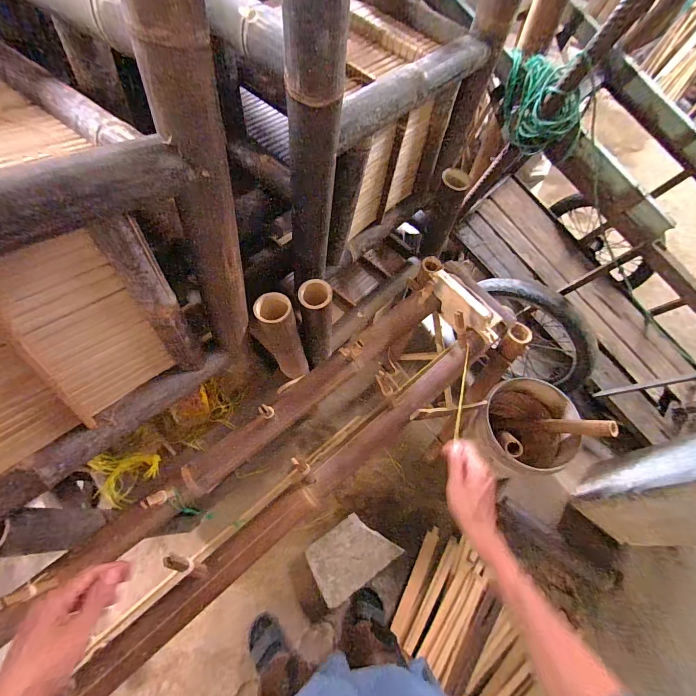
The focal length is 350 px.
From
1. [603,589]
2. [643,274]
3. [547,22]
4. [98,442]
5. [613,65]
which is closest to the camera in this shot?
[98,442]

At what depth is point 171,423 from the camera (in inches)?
35.29

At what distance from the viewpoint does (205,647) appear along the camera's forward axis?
115.3 centimetres

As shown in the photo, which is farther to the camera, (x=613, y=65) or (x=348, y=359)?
(x=613, y=65)

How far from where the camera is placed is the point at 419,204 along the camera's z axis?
3.518 ft

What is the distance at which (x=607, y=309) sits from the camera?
152.0 centimetres

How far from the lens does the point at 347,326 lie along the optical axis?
1.104m

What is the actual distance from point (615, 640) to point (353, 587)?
0.942 meters

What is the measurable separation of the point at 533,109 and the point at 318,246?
67.5 centimetres

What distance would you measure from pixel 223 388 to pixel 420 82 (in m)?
0.822

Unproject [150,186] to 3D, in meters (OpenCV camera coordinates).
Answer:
(-0.234, -0.191, 0.418)

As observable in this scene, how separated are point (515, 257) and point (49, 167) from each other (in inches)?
58.97

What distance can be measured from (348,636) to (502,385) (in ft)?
3.283

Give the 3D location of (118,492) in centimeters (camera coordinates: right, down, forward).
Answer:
(-54.5, 34.5, 83.7)

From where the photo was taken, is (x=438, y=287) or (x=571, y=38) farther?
(x=571, y=38)

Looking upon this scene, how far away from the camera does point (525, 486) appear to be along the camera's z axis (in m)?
1.298

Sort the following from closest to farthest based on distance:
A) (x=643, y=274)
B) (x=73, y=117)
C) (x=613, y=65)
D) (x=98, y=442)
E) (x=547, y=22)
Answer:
1. (x=73, y=117)
2. (x=98, y=442)
3. (x=547, y=22)
4. (x=613, y=65)
5. (x=643, y=274)

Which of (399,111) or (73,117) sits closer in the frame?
(73,117)

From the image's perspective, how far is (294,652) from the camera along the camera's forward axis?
1157 millimetres

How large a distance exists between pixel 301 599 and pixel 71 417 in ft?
3.479

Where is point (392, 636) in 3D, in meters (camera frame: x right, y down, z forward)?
(0.149, 0.956, 1.148)

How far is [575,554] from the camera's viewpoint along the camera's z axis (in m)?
1.265

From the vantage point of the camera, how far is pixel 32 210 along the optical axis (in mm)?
358
